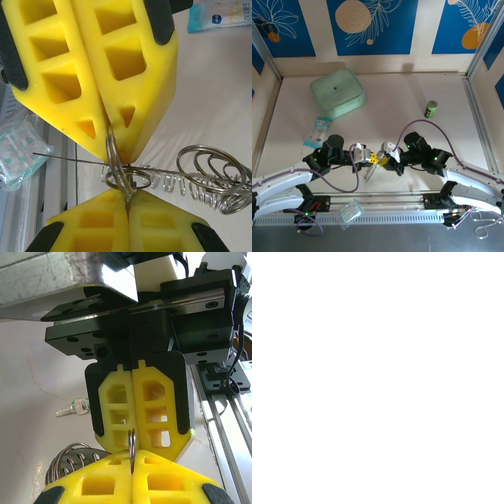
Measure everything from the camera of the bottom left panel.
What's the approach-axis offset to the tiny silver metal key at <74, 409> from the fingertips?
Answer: Approximately 0.224 m.
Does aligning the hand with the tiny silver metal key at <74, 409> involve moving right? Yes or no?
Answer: No.
